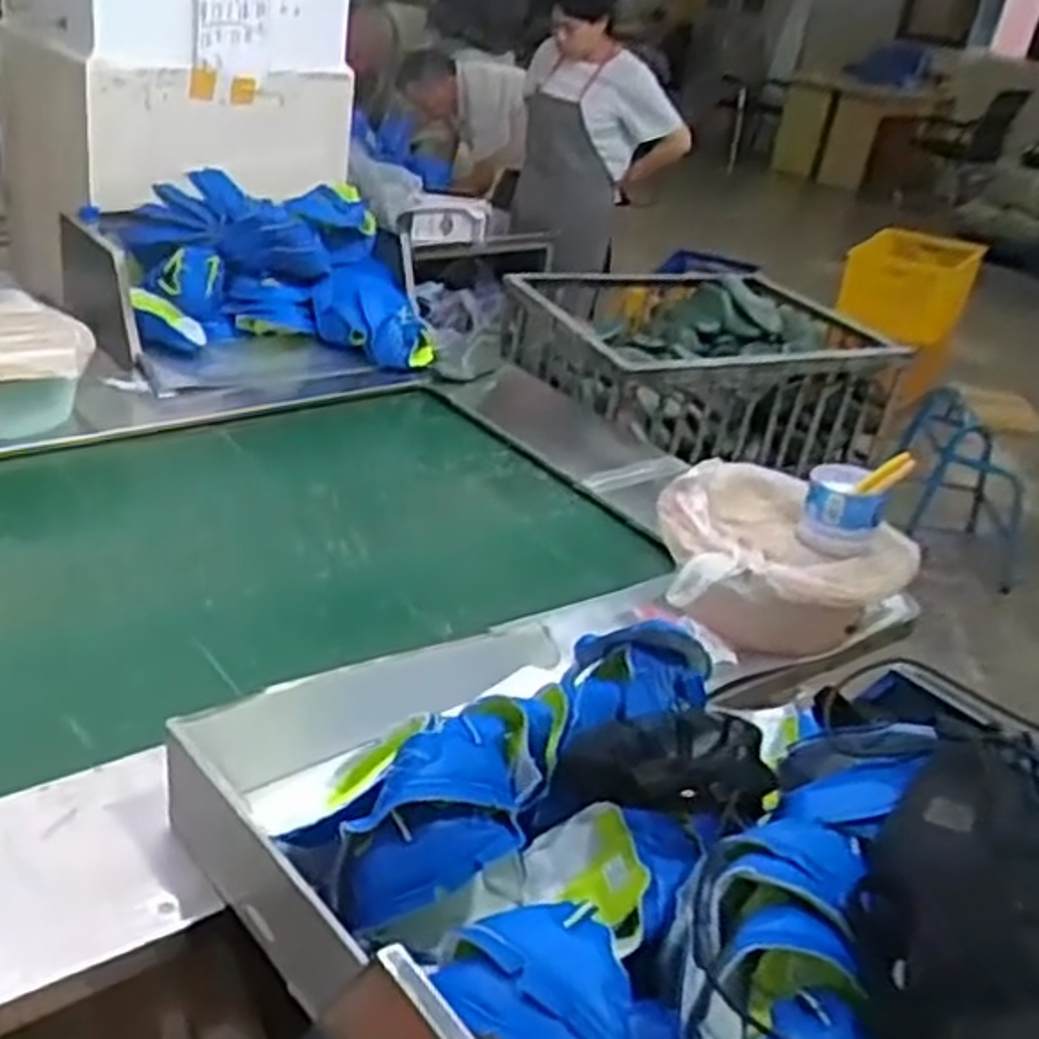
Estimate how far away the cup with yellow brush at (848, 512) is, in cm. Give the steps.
Opposite edges: (809, 472), (911, 471)
Actual size across the view ~ 14.5 cm
Size in pixels = sqrt((911 - 809)**2 + (472 - 471)**2) = 102 px
Focal length ~ 1080 px
Depth = focal length * actual size / size in pixels = 1080 * 14.5 / 102 = 153.5 cm
